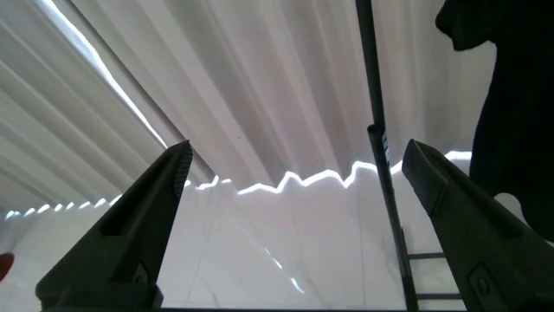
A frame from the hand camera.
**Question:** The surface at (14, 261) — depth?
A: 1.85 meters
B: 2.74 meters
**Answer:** A: 1.85 meters

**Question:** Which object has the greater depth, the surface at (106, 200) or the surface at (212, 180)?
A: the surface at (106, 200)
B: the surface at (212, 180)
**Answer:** A: the surface at (106, 200)

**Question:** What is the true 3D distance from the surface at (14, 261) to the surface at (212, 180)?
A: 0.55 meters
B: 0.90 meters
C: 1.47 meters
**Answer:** C: 1.47 meters

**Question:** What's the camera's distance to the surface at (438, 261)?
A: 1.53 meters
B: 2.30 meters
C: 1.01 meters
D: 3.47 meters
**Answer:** C: 1.01 meters

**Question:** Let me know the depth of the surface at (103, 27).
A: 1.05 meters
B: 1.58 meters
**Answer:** A: 1.05 meters

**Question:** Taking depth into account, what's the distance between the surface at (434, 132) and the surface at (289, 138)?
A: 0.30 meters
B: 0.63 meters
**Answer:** B: 0.63 meters

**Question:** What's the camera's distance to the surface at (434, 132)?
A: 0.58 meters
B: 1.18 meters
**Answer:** B: 1.18 meters

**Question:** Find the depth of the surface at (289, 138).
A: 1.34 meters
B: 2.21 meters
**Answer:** A: 1.34 meters

